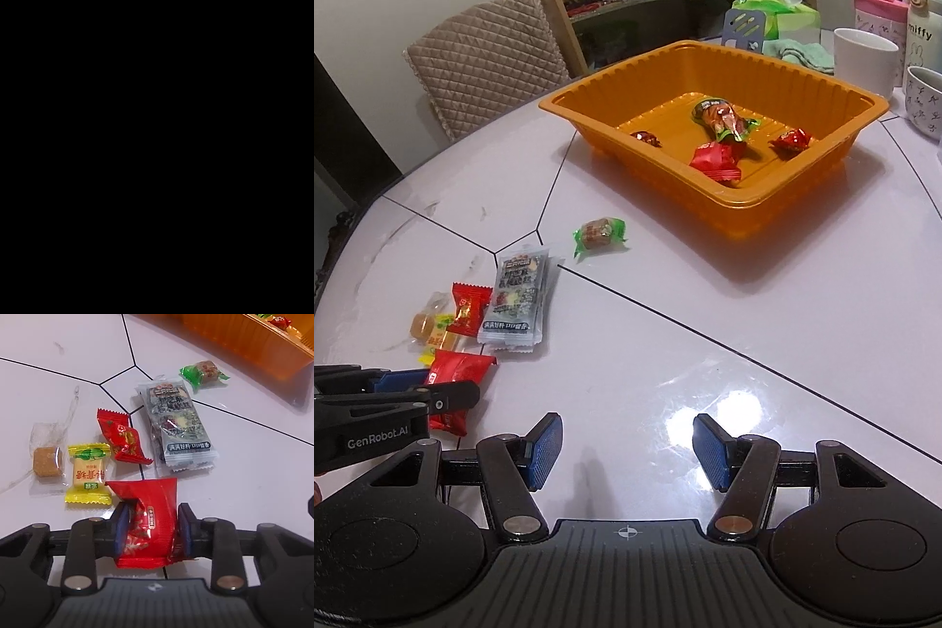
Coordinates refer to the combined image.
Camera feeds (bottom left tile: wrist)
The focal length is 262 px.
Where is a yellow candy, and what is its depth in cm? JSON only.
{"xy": [88, 473], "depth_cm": 17.7}
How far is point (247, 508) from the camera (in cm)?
19.4
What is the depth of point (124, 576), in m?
0.155
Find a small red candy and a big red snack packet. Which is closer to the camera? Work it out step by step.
Small red candy: pixel (123, 439), depth ≈ 18.4 cm
Big red snack packet: pixel (152, 524), depth ≈ 13.9 cm
Comparison: 13.9 < 18.4
Answer: big red snack packet
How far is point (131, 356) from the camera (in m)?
0.264
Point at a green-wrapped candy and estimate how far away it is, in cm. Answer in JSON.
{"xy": [203, 372], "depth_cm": 24.0}
